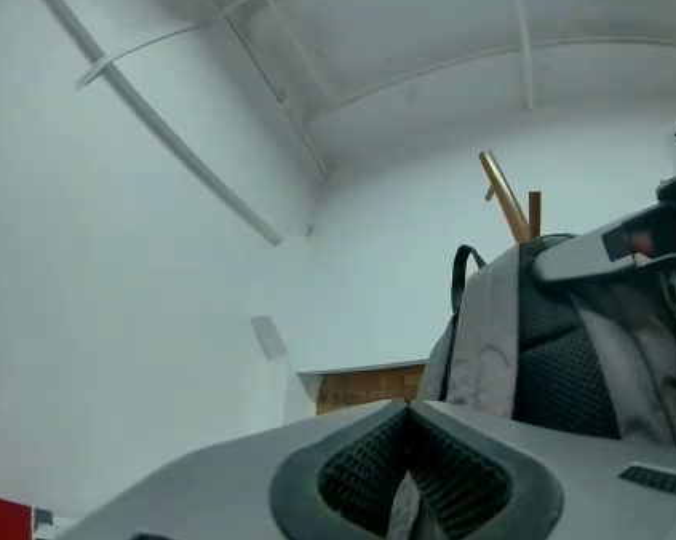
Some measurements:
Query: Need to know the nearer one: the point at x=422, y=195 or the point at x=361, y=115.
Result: The point at x=422, y=195
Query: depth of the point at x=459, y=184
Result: 120cm
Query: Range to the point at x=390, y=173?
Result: 160cm
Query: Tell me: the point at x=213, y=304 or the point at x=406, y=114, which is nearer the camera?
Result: The point at x=213, y=304
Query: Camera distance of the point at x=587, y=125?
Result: 88cm
